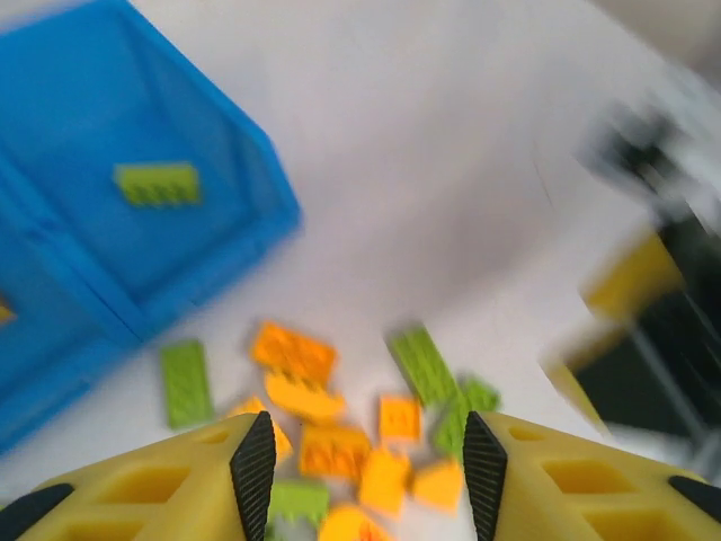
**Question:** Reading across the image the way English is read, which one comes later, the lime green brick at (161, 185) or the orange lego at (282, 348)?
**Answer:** the orange lego

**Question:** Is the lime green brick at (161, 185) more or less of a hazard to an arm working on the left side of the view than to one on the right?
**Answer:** more

